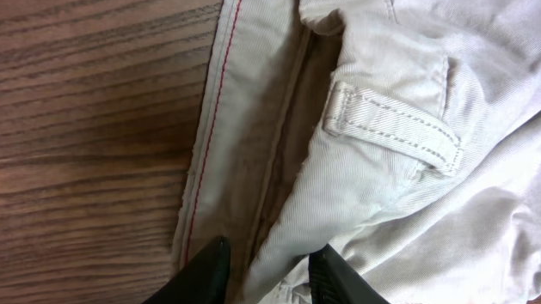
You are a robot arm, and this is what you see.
**I need to know: is pixel column 319, row 18 nearer the camera than pixel column 522, row 188 is?
(A) No
(B) Yes**
(B)

**What's the distance between pixel column 267, row 201 and pixel column 451, row 270?
(A) 4 cm
(B) 6 cm
(C) 10 cm
(D) 16 cm**
(C)

**Which is farther away in this picture, pixel column 267, row 201 or pixel column 441, row 100?
(A) pixel column 267, row 201
(B) pixel column 441, row 100**
(A)

